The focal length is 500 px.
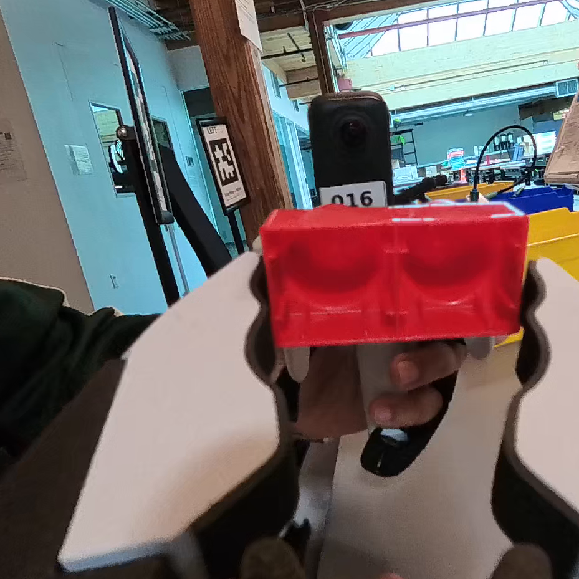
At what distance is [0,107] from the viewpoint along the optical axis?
13.227 ft

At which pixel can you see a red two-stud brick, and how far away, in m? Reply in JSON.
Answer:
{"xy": [394, 276], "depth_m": 0.118}

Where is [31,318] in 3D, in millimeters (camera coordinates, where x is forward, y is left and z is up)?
(435, 184, -22)

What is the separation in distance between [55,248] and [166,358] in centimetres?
438.8

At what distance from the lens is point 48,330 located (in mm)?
442

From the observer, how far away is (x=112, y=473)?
77mm

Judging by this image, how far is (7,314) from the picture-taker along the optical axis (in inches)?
16.81

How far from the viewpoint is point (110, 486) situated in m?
0.07

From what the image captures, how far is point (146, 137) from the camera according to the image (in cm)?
87.9

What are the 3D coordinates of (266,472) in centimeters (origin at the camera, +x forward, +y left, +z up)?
(7.3, 0.2, -2.6)

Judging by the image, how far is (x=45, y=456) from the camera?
0.08m

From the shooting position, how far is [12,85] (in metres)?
4.01
